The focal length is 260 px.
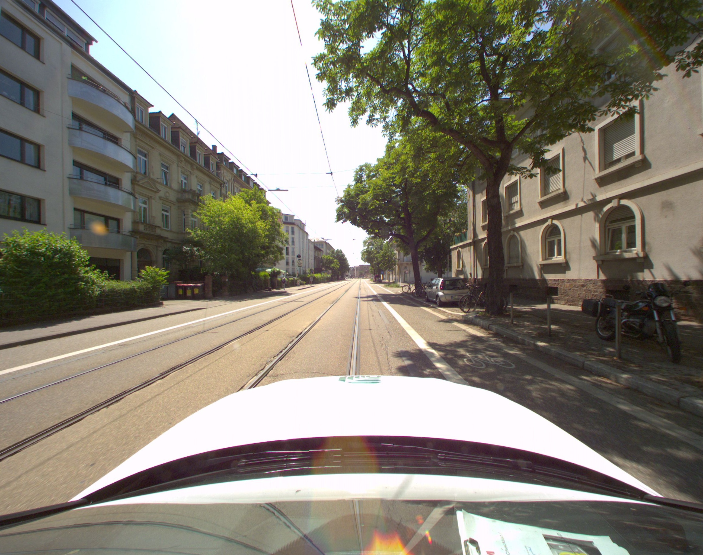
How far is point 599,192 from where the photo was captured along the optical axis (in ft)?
31.8

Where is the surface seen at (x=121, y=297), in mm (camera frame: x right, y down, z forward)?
(-11292, 1006, 12652)

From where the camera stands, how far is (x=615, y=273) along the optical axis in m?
9.15

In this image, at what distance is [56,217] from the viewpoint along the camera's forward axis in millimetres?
14582

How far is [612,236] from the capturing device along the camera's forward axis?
969cm

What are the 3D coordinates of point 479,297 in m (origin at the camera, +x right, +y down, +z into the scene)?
(4.85, 0.86, 10.32)

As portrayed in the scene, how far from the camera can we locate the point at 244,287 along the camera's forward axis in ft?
84.3

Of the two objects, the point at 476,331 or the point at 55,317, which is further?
the point at 55,317

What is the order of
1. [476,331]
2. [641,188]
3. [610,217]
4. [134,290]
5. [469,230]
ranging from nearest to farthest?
[476,331], [641,188], [610,217], [134,290], [469,230]

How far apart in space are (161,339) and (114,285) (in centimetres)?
884

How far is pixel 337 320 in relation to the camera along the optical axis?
350 inches

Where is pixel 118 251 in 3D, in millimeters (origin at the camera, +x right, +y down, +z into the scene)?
(-16798, -1689, 18558)

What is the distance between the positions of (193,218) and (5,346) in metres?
22.6

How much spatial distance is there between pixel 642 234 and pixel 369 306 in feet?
32.7

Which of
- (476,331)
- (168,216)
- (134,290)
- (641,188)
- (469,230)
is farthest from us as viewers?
(168,216)

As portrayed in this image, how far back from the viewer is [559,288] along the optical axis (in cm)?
1163

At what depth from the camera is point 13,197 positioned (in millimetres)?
13164

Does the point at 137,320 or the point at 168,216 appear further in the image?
the point at 168,216

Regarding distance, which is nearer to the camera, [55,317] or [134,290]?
[55,317]

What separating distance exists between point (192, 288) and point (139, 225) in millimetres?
7012

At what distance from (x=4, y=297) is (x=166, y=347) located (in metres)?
7.79

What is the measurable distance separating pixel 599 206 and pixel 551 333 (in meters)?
6.76

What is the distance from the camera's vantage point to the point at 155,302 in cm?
1447
